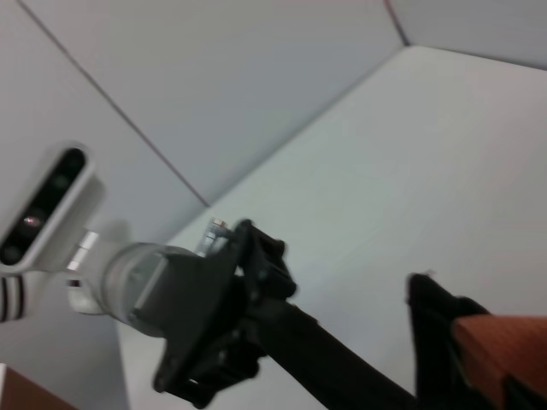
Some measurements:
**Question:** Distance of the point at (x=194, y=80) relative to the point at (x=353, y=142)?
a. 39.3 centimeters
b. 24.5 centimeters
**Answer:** b.

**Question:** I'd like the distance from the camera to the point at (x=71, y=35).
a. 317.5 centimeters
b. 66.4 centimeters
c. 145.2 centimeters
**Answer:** b.

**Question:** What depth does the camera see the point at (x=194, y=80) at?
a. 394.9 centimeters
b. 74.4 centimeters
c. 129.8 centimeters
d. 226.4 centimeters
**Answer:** b.

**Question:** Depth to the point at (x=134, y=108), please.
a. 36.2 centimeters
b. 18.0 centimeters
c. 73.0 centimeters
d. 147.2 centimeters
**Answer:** c.

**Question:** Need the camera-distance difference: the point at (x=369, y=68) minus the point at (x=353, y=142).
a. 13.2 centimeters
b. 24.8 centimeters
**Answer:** a.

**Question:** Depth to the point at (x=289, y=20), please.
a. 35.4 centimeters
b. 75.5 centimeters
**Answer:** b.

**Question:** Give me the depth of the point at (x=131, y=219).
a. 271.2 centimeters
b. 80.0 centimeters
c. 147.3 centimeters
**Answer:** b.

